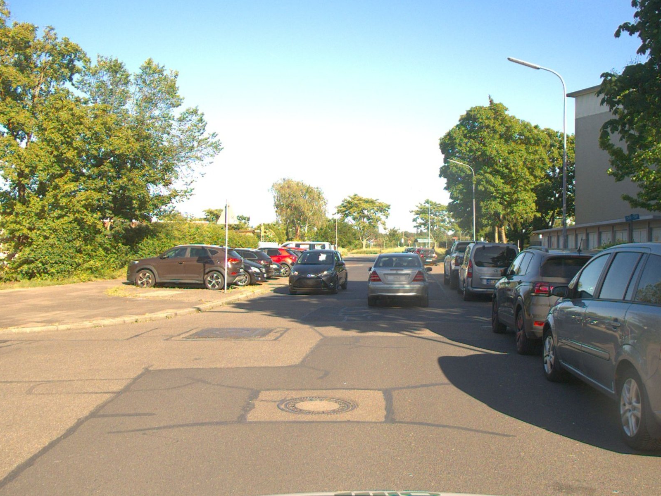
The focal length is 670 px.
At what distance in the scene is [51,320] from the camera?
47.0ft

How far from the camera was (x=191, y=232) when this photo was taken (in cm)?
3854

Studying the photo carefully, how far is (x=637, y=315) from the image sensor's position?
5.30m

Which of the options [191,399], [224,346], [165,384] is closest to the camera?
[191,399]

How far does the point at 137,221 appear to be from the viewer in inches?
1185

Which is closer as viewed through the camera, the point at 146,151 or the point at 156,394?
the point at 156,394

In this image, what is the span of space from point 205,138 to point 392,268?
60.0 ft

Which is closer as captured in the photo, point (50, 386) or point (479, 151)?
point (50, 386)

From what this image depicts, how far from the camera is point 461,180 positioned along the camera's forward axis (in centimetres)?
6273

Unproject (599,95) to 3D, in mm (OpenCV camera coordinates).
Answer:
(5891, -3186, 14409)

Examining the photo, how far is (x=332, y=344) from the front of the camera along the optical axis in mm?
10781

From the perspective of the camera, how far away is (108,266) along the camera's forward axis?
29741 mm

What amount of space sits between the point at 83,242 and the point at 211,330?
1634 centimetres

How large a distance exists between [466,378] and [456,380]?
0.20m

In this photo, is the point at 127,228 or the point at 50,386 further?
the point at 127,228

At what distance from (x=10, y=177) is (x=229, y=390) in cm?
1961

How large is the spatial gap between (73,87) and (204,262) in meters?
9.76

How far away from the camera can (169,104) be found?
33633 mm

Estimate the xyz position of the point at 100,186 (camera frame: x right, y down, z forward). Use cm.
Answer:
(-974, -249, 2855)

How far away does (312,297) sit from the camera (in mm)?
21456

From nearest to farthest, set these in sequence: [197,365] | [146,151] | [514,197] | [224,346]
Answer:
[197,365], [224,346], [146,151], [514,197]

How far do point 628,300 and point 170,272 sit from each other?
21.7 m

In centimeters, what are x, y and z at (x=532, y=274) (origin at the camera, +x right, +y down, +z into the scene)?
(302, 38, 987)
